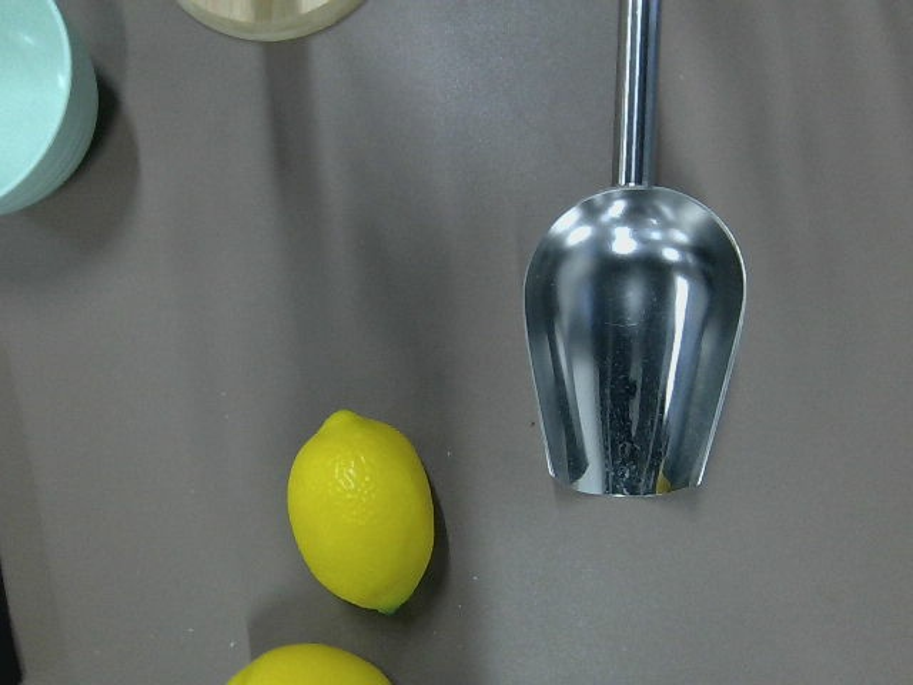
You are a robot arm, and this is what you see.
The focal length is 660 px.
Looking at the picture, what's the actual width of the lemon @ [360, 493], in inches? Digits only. 2.7
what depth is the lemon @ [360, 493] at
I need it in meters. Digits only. 0.283
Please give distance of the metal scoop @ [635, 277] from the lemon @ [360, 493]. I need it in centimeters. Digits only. 15.2
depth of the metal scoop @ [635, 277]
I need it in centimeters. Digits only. 29.1
